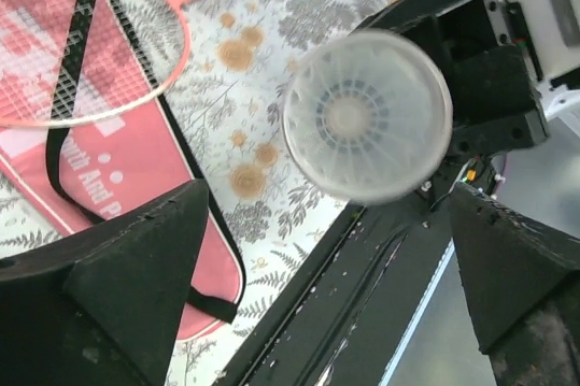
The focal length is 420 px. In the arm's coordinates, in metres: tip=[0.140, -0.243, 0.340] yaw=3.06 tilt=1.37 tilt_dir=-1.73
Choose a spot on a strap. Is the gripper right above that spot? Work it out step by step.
Strap: pixel (220, 309)
Going straight down, the gripper lands at: (195, 296)
Gap right in the image ~ 0.021 m
Gap up in the image ~ -0.012 m
Image right, in the arm's axes = (cos(yaw), sin(yaw)) = (cos(3.06), sin(3.06)) = (-0.997, 0.082)
Image up, in the arm's axes = (-sin(yaw), cos(yaw)) = (-0.082, -0.997)
Move = gap right * image right + gap up * image up = 0.021 * (-0.997, 0.082) + (-0.012) * (-0.082, -0.997) = (-0.020, 0.014) m
Goal = tip + move = (0.140, -0.243) + (-0.020, 0.014) = (0.120, -0.229) m
Distance to move = sqrt((-0.020)**2 + 0.014**2) = 0.024 m
Lined up (within 0.02 m)? 0.024 >= 0.02, so no
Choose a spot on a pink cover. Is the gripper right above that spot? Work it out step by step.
Pink cover: pixel (112, 172)
Going straight down, the gripper lands at: (195, 296)
Gap right in the image ~ -0.100 m
Gap up in the image ~ 0.107 m
Image right, in the arm's axes = (cos(yaw), sin(yaw)) = (cos(3.06), sin(3.06)) = (-0.997, 0.082)
Image up, in the arm's axes = (-sin(yaw), cos(yaw)) = (-0.082, -0.997)
Move = gap right * image right + gap up * image up = -0.100 * (-0.997, 0.082) + 0.107 * (-0.082, -0.997) = (0.091, -0.115) m
Goal = tip + move = (0.140, -0.243) + (0.091, -0.115) = (0.231, -0.358) m
Distance to move = sqrt(0.091**2 + (-0.115)**2) = 0.147 m
Lined up (within 0.02 m)? 0.147 >= 0.02, so no
